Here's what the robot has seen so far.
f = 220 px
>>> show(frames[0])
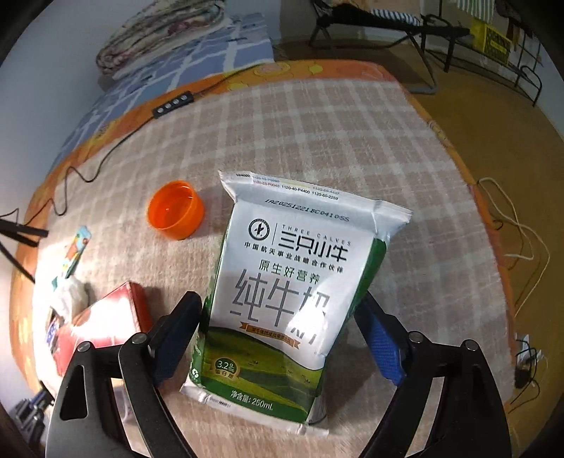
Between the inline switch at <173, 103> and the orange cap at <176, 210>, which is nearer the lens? The orange cap is in front.
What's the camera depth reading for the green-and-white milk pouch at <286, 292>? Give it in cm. Approximately 8.1 cm.
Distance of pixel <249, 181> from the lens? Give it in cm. It's roughly 8.4 cm from the lens.
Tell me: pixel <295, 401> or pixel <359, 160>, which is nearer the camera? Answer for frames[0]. Going with pixel <295, 401>.
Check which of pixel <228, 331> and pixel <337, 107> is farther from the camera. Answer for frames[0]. The farther one is pixel <337, 107>.
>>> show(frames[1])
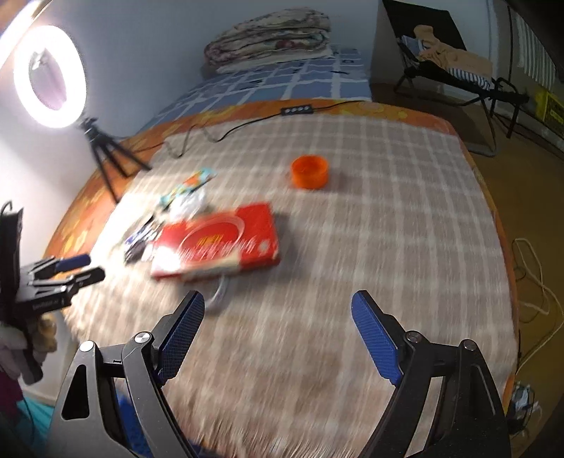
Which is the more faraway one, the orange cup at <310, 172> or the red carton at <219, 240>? Looks like the orange cup.
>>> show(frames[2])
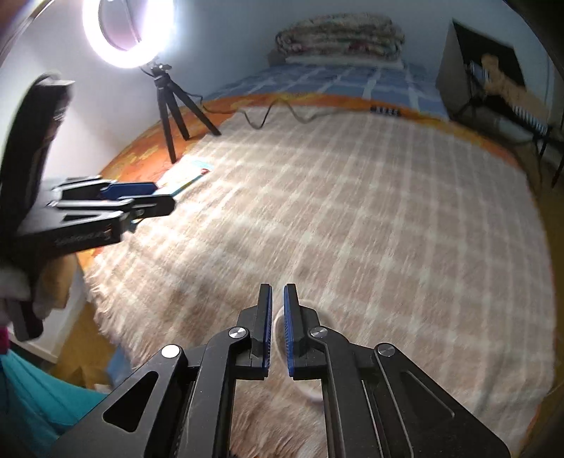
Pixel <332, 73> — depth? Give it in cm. 73.3 cm from the camera.
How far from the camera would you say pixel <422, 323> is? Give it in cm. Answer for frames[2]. Its depth is about 13.9 cm.
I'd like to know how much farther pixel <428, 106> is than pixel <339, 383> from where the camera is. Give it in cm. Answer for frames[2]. Pixel <428, 106> sits 38.1 cm further back.
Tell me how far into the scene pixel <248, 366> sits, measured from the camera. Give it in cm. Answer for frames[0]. Depth: 8.2 cm.
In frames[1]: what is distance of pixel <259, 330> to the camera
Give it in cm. It's roughly 18.5 cm from the lens.
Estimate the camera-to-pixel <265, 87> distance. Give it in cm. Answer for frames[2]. Depth: 70.0 cm.
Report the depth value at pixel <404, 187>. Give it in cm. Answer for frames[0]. Its depth is about 16.1 cm.
